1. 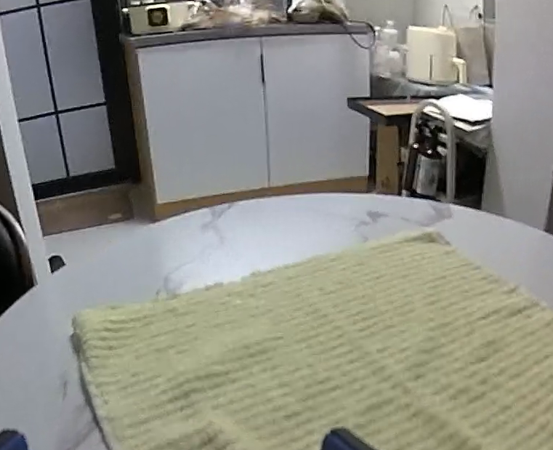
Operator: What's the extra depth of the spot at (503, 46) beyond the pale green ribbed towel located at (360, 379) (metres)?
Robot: Relative to the pale green ribbed towel located at (360, 379), the spot at (503, 46) is further back by 0.94 meters.
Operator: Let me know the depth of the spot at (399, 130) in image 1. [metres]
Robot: The estimated depth of the spot at (399, 130) in image 1 from the camera is 1.76 meters.
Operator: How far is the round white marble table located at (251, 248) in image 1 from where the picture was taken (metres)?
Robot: Along the camera's viewing axis, the round white marble table located at (251, 248) in image 1 is 0.48 meters out.
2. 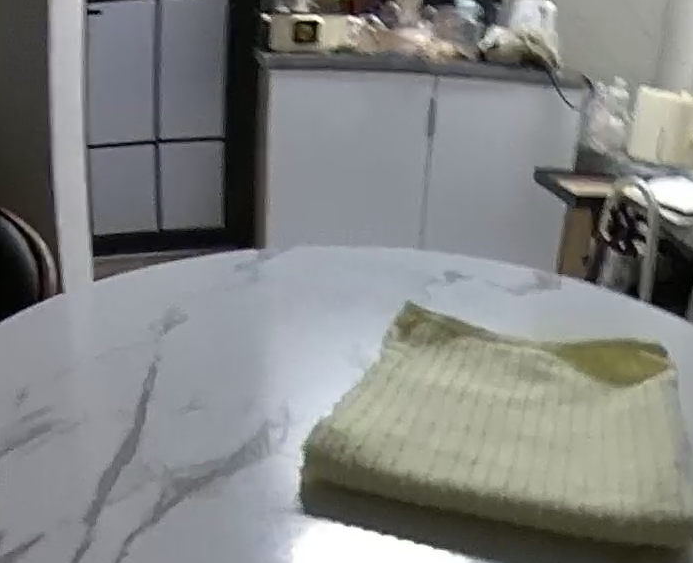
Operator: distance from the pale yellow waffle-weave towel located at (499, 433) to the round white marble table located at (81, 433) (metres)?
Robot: The distance separating the pale yellow waffle-weave towel located at (499, 433) and the round white marble table located at (81, 433) is roughly 0.21 meters.
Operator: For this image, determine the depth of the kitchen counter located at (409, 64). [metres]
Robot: The depth of the kitchen counter located at (409, 64) is 2.13 meters.
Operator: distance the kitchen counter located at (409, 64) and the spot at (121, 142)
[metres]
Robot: The direct distance between the kitchen counter located at (409, 64) and the spot at (121, 142) works out to 1.11 meters.
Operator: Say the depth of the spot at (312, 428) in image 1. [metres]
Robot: The camera's distance to the spot at (312, 428) in image 1 comes out to 0.27 meters.
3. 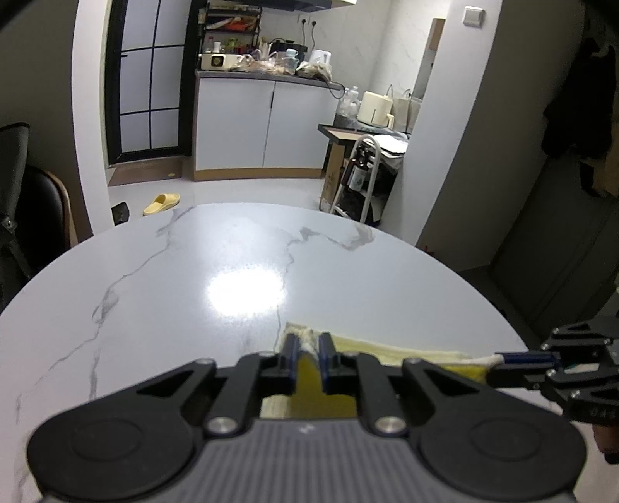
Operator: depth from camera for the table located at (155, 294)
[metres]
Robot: From the viewpoint of this photo, the table located at (155, 294) is 0.23 meters away.
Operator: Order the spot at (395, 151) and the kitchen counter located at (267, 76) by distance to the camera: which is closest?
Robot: The nearer to the camera, of the spot at (395, 151) and the kitchen counter located at (267, 76), is the spot at (395, 151).
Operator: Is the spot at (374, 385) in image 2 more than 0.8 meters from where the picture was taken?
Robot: Nope.
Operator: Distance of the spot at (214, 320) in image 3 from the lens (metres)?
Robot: The spot at (214, 320) in image 3 lies at roughly 0.22 meters from the camera.
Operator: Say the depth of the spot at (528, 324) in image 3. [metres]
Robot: The photo places the spot at (528, 324) in image 3 at a depth of 1.42 meters.
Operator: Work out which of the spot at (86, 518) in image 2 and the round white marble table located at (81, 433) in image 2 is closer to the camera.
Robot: Of the spot at (86, 518) in image 2 and the round white marble table located at (81, 433) in image 2, the camera is closer to the spot at (86, 518) in image 2.
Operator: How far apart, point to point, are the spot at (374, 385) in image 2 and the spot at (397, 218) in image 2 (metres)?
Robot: The estimated distance from the spot at (397, 218) in image 2 to the spot at (374, 385) in image 2 is 1.96 meters.
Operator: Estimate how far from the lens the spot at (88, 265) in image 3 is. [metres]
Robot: From the lens, the spot at (88, 265) in image 3 is about 0.23 meters away.
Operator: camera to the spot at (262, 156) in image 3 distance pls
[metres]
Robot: The camera is separated from the spot at (262, 156) in image 3 by 1.91 meters.
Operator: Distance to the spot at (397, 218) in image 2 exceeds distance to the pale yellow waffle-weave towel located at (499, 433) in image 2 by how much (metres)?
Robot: Subtracting the depth of the pale yellow waffle-weave towel located at (499, 433) in image 2 from that of the spot at (397, 218) in image 2 gives 1.98 meters.
